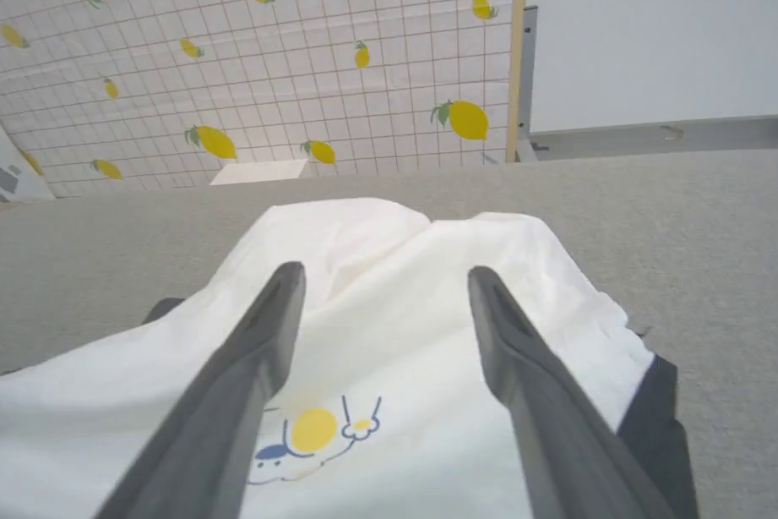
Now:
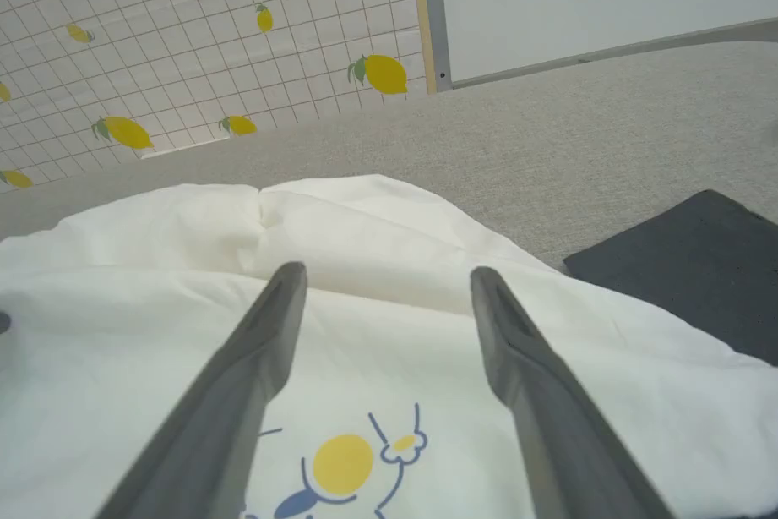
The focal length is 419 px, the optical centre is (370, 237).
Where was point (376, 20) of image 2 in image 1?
[468, 69]
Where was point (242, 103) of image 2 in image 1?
[326, 130]
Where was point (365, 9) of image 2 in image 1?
[459, 58]
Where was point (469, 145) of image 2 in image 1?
[578, 230]
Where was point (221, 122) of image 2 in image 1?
[303, 145]
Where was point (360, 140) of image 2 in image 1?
[463, 203]
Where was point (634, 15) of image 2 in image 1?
[729, 91]
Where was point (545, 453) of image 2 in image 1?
on the gripper
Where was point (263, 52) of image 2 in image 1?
[354, 86]
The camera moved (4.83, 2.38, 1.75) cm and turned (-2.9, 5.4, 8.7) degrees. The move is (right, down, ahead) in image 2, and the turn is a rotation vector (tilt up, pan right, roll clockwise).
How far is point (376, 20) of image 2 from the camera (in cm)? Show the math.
Same point in image 1: (468, 69)
Lens distortion: small
Without the rotation = (468, 69) rotated by (2.9, -5.4, -8.7) degrees = (401, 36)
Shift in x = 401 - 376 = 25 px
Pixels from centre = 401 - 370 = 31 px
Depth = (focal length · move right - pixels from centre · move ahead) / shift = (419 · 4.83 - 31 · 1.75) / 25 = (2023.77 - 54.25) / 25 = 1969.52 / 25 = 78.8 cm
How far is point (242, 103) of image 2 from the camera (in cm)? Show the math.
Same point in image 1: (326, 130)
Lens distortion: small
Without the rotation = (326, 130) rotated by (2.9, -5.4, -8.7) degrees = (267, 116)
Shift in x = 267 - 242 = 25 px
Pixels from centre = 267 - 370 = -103 px
Depth = (focal length · move right - pixels from centre · move ahead) / shift = (419 · 4.83 - (-103) · 1.75) / 25 = (2023.77 - (-180.25)) / 25 = 2204.02 / 25 = 88.2 cm
